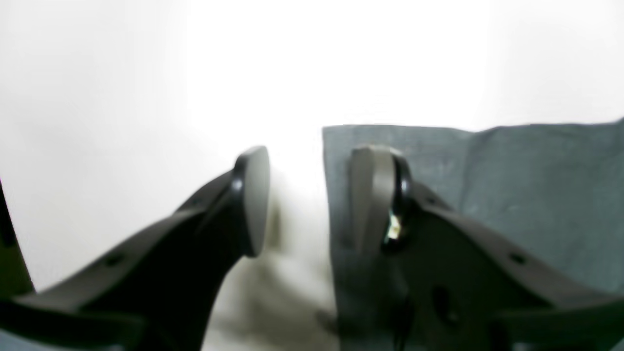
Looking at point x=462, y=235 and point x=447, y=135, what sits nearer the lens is point x=462, y=235.
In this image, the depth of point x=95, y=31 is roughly 6.4in.
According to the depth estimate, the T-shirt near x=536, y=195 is 5.7in from the camera.
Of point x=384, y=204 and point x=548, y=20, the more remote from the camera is point x=548, y=20.
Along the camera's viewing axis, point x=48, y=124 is 7.2in out.
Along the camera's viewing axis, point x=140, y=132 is 6.8in out.
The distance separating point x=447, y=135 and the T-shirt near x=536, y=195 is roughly 2.4in.
